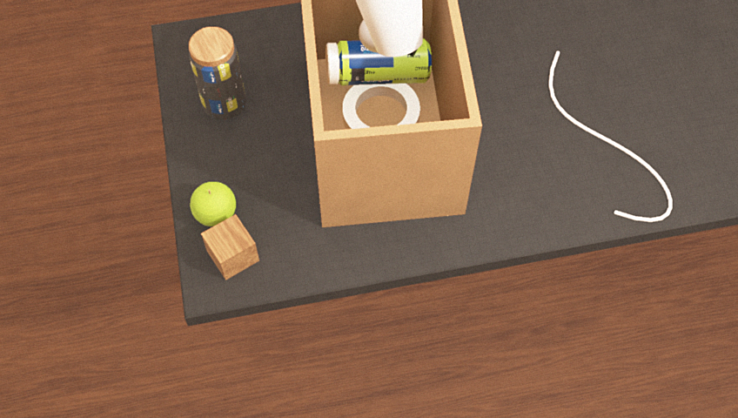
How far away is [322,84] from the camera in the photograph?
1411 millimetres

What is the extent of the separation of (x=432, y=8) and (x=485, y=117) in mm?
178

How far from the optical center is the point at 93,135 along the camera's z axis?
2.441 metres

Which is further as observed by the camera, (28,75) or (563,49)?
(28,75)

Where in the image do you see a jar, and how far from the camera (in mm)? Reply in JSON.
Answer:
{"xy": [217, 72], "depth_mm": 1278}

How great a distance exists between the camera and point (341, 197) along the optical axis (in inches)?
48.39

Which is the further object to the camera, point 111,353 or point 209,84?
point 111,353

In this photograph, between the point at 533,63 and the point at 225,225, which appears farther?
the point at 533,63

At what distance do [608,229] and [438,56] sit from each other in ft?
1.124

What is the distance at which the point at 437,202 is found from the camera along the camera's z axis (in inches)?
49.98

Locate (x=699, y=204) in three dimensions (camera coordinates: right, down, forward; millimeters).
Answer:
(464, -7, 1316)

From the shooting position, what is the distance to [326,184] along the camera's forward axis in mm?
1196

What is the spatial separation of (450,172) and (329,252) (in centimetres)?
20.5

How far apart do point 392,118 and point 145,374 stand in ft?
3.464

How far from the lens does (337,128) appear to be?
137.3 centimetres

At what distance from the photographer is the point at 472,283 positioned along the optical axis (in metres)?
2.240

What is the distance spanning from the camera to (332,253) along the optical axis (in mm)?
1278

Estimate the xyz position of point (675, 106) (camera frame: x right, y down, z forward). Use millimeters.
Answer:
(457, -152, 1396)
